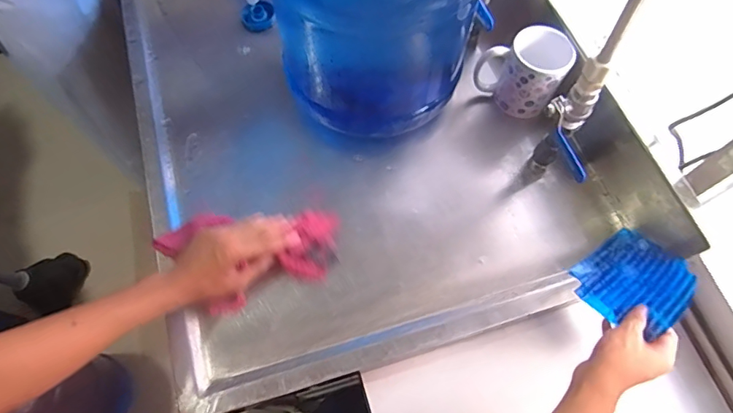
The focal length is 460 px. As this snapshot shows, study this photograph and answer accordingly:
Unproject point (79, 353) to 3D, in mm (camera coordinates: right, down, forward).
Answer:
(-285, 146, 438)

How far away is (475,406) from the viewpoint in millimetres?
545

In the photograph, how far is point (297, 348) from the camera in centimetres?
54.4

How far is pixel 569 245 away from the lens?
0.811 meters

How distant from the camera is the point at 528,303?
22.59 inches

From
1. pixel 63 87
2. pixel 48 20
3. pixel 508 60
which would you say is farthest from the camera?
pixel 63 87

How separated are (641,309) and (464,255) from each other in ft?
0.690

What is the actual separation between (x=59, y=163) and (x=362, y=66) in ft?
5.314

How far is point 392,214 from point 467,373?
225mm

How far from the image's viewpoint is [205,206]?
62.8cm

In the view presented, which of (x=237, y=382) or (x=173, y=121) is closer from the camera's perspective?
(x=237, y=382)

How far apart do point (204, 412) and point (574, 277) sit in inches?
18.82

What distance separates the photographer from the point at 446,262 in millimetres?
596

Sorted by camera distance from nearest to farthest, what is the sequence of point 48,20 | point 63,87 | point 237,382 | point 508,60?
point 237,382, point 508,60, point 48,20, point 63,87

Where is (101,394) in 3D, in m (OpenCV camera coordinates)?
(-0.796, 0.563, 1.321)

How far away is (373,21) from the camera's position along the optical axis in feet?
1.627

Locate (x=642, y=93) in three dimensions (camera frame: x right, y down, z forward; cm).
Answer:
(33.5, -13.6, 57.1)

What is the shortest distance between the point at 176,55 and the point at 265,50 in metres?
0.153

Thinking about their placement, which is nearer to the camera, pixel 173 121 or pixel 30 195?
pixel 173 121

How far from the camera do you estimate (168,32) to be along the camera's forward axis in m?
0.792

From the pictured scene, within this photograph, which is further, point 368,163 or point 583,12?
point 583,12

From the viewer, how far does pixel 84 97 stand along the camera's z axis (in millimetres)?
944

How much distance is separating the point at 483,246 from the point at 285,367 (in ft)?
0.970
